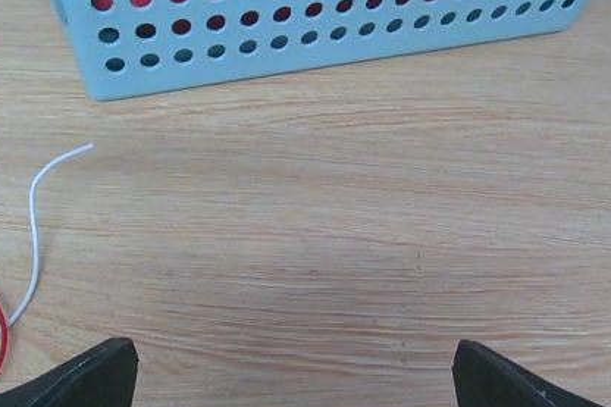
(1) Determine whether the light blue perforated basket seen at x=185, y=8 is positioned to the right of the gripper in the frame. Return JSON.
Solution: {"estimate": false}
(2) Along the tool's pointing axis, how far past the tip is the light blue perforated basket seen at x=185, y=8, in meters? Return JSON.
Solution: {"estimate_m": 0.154}
